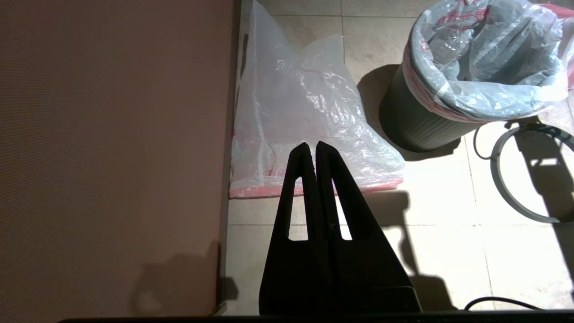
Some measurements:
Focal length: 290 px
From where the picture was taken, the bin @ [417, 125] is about 24.9in away.
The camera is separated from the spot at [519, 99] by 18.9in.
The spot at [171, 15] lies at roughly 14.3in from the camera.
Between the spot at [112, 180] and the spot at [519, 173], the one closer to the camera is the spot at [112, 180].
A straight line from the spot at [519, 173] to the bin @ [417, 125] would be 13.5in long.
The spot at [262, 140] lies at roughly 27.9in from the camera.
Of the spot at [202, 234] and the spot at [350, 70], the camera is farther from the spot at [350, 70].
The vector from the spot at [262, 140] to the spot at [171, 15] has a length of 14.8in.
